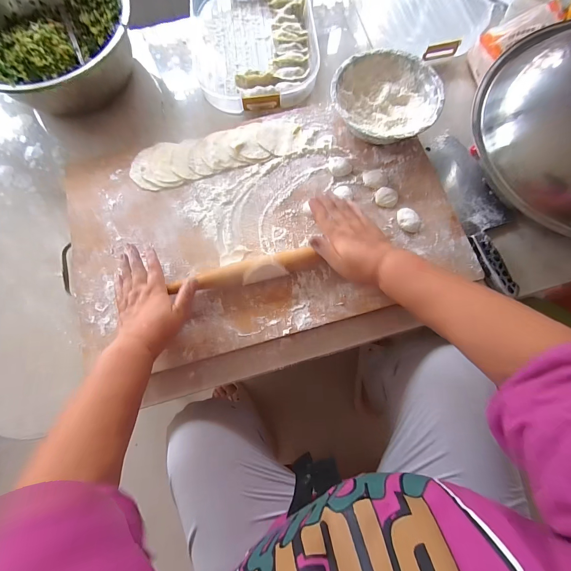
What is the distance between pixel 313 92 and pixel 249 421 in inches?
23.47

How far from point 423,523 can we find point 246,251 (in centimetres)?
34.2

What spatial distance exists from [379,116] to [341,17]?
28.5cm

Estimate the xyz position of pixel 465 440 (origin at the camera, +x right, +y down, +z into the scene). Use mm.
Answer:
(227, 195, 361)

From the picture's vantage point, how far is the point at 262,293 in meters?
0.403

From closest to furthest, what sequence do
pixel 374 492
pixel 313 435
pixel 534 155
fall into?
pixel 374 492, pixel 534 155, pixel 313 435

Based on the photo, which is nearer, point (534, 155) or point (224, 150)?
point (534, 155)

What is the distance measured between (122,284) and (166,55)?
454mm

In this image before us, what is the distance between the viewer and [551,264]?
422 millimetres

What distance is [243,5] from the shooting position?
22.09 inches

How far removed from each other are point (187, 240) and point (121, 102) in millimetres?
326

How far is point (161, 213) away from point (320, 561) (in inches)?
17.15

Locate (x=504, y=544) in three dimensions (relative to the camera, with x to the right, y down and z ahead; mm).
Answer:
(126, 149, 164)

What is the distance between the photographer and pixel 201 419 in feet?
1.456

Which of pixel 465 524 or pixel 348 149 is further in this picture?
pixel 348 149

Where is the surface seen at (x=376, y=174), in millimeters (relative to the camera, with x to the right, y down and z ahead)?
(141, -171, 441)

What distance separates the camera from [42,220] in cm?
45.6

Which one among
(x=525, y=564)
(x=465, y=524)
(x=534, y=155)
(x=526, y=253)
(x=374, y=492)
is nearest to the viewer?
(x=525, y=564)

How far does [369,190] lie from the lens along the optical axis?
44.0 cm

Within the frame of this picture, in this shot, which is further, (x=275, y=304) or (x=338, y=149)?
(x=338, y=149)

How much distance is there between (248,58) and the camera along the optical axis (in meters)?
0.532

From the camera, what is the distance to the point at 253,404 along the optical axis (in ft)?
2.655

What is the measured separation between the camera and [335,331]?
1.343 ft
